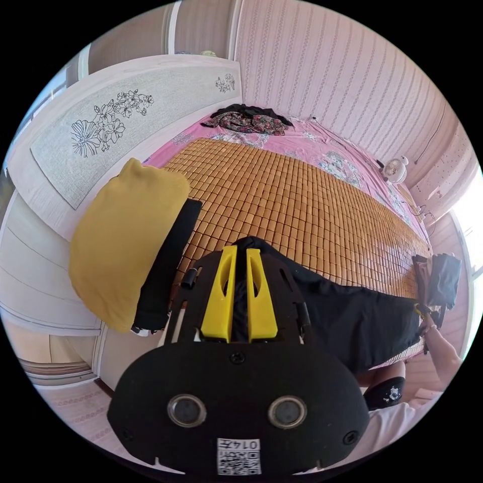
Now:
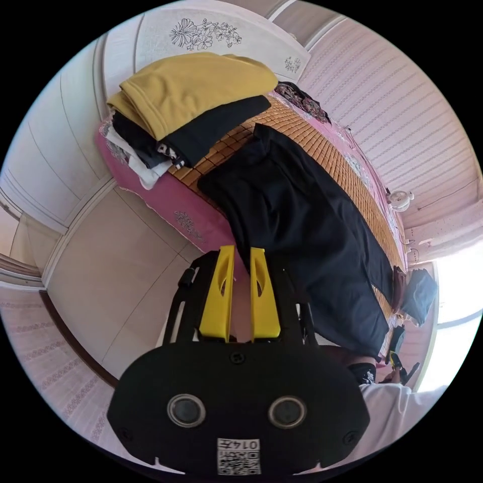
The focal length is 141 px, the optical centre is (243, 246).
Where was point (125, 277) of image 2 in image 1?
hidden
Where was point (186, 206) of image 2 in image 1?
hidden
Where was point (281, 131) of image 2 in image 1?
[236, 195]
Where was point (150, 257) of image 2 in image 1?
hidden
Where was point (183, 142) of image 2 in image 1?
[144, 323]
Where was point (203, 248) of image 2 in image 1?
hidden
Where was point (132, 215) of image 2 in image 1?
hidden
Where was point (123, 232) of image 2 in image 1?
hidden
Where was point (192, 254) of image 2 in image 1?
hidden
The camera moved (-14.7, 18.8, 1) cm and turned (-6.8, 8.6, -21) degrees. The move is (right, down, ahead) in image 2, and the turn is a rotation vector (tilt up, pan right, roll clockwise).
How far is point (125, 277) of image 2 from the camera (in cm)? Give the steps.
In image 1: hidden, so can't triangulate
Depth: about 48.3 cm
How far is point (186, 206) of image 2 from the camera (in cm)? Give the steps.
In image 1: hidden, so can't triangulate
Depth: about 25.4 cm
